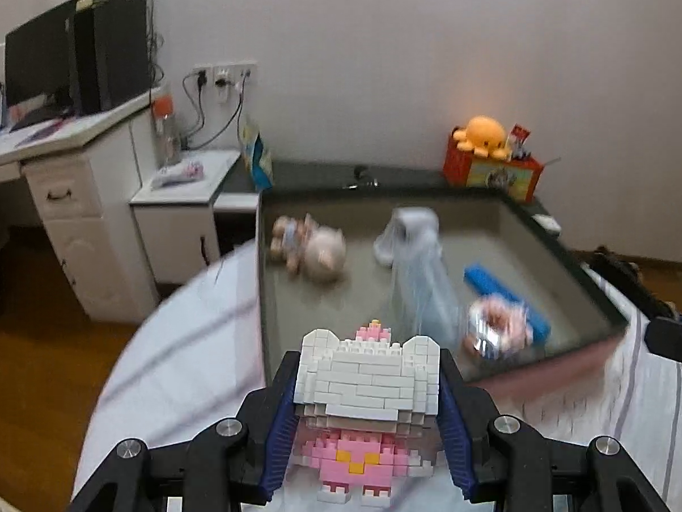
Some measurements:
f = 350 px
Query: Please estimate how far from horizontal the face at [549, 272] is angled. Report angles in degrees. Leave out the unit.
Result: 87
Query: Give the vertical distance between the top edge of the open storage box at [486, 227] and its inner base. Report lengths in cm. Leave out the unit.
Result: 5.2
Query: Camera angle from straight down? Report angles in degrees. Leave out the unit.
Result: 53
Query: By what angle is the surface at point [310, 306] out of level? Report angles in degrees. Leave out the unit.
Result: 0
